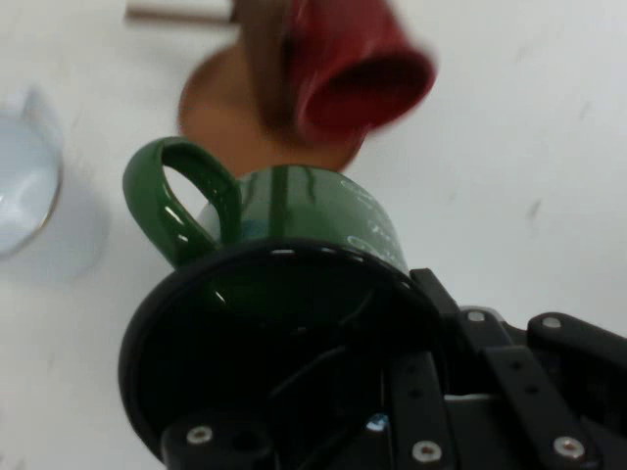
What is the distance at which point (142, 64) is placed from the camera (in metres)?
0.489

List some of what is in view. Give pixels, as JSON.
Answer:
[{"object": "green mug", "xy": [295, 246]}]

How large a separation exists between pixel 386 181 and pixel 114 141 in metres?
0.217

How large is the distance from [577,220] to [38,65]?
17.55 inches

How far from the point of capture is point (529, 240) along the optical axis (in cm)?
44.9

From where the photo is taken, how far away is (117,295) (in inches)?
17.48

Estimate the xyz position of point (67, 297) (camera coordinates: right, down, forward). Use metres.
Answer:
(-0.184, 0.047, 0.444)

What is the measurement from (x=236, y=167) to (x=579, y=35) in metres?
0.305

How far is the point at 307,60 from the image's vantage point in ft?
1.180

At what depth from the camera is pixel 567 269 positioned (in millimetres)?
442

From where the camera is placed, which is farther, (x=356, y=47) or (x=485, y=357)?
(x=356, y=47)

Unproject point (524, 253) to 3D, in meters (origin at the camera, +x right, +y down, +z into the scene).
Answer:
(0.157, 0.014, 0.446)

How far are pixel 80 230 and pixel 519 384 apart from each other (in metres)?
0.368

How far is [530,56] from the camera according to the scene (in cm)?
49.2

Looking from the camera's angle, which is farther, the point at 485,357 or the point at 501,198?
the point at 501,198

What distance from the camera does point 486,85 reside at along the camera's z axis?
0.485 meters

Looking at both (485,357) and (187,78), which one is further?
(187,78)

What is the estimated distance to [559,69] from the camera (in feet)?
1.600
